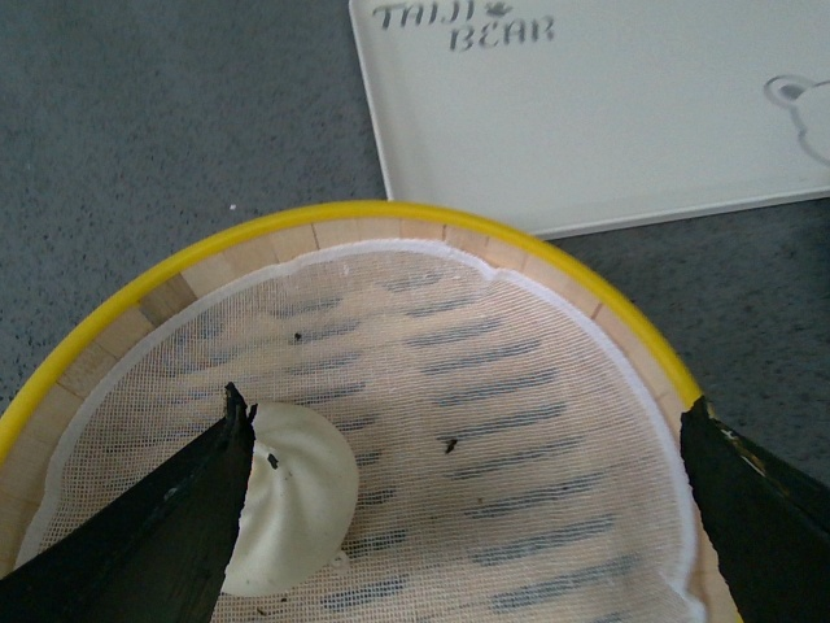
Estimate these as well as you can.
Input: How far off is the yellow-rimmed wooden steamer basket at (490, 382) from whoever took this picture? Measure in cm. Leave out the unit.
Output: 20.3
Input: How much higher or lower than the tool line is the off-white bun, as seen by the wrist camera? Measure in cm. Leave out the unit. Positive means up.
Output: -5.2
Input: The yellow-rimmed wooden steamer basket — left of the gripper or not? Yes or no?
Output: No.
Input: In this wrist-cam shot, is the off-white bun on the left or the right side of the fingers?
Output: left
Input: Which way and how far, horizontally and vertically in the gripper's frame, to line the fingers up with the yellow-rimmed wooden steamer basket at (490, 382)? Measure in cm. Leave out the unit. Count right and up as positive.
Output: 2.1, -5.4
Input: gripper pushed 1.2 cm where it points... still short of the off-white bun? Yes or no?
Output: Yes.
